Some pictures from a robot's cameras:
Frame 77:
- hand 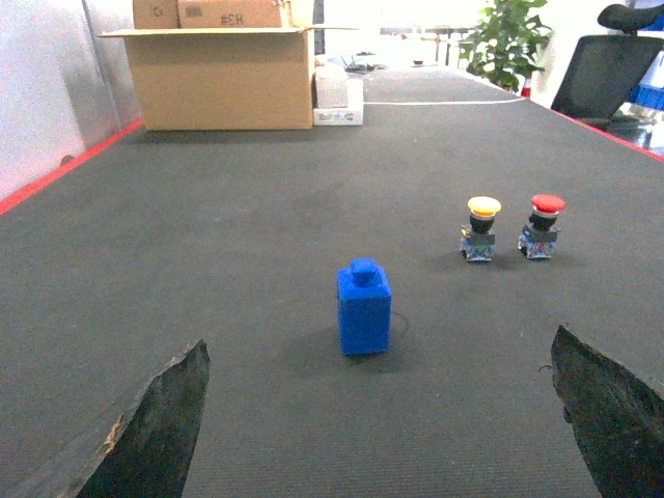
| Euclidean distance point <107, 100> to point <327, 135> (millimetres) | 593 |
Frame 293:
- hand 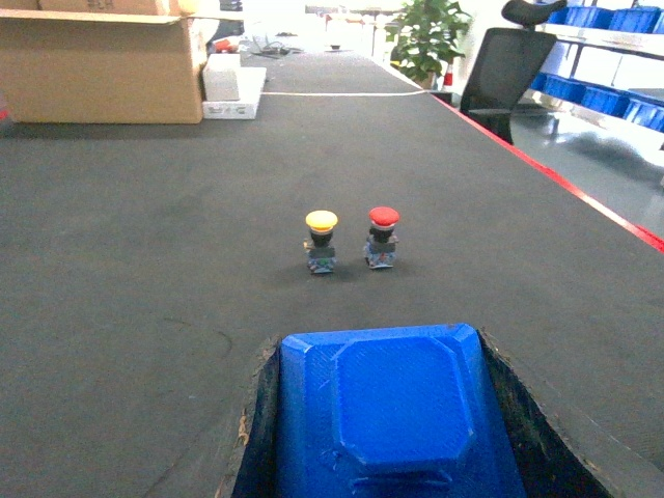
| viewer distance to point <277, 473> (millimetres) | 83 |
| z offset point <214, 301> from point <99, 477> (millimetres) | 178 |
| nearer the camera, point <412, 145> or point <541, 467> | point <541, 467> |
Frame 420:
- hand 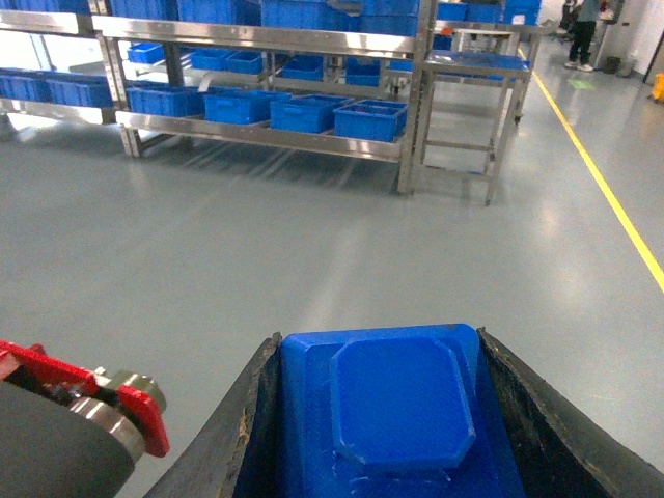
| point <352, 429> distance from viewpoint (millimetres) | 75 |
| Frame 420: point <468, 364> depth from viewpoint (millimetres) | 86 |
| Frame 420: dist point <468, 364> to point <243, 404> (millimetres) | 45 |
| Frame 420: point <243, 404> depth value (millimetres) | 70 |
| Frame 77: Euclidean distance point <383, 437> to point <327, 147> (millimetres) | 783 |
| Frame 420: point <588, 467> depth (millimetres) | 62 |
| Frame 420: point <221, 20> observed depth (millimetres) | 2247 |
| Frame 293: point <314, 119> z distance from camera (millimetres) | 1179 |
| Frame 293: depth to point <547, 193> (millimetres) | 822 |
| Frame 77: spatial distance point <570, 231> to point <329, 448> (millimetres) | 491 |
